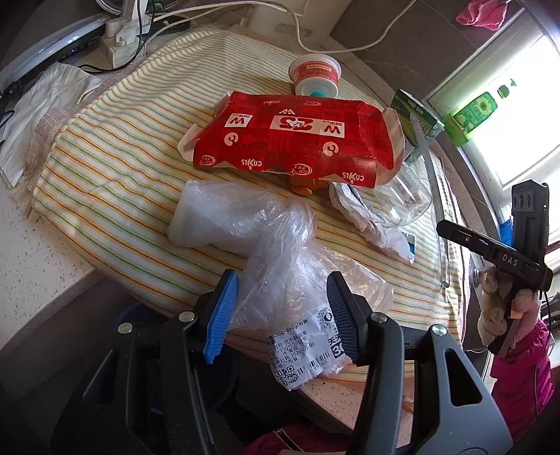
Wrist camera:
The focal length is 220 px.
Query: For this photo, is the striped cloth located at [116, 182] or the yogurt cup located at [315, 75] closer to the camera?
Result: striped cloth
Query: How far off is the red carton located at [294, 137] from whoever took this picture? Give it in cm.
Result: 14.5
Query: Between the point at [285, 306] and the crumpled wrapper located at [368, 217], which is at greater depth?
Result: crumpled wrapper located at [368, 217]
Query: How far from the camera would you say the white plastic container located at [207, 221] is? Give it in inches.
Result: 4.9
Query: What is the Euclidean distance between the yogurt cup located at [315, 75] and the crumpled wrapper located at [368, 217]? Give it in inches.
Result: 7.9
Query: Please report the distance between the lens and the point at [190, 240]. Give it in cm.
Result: 12.7
